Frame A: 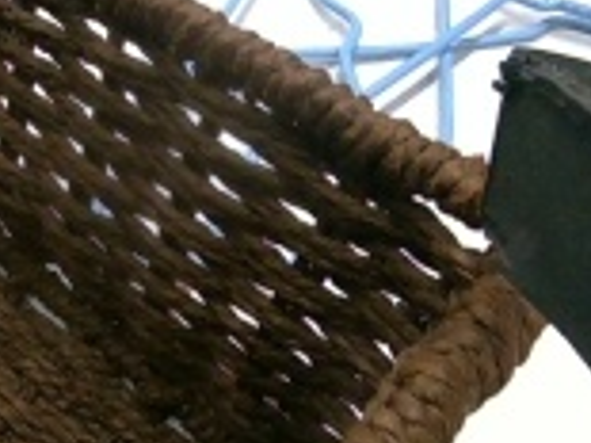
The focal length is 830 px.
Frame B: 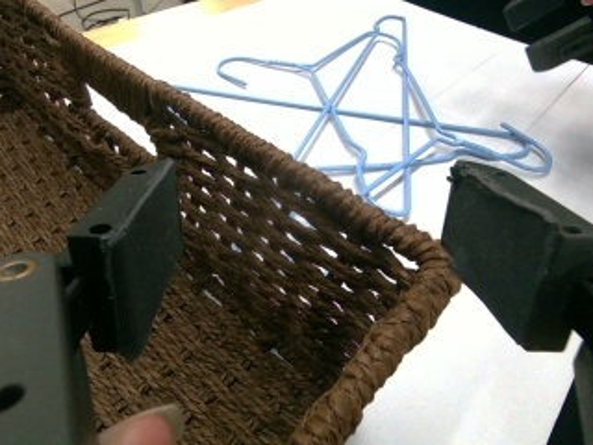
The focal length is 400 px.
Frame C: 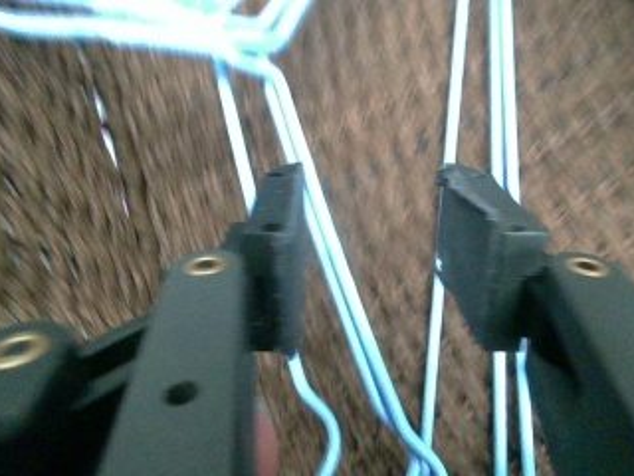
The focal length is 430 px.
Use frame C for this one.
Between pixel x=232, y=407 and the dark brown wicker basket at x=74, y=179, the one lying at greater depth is the dark brown wicker basket at x=74, y=179.
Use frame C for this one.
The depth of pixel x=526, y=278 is 8cm.
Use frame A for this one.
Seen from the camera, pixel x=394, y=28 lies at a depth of 35cm.
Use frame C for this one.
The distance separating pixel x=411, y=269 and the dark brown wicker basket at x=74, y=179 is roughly 13cm.
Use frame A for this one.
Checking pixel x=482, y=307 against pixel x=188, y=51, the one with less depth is pixel x=482, y=307.
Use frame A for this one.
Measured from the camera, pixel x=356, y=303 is 15cm away.
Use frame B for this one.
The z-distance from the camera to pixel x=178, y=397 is 19cm.
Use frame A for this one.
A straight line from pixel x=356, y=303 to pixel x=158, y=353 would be 7cm long.
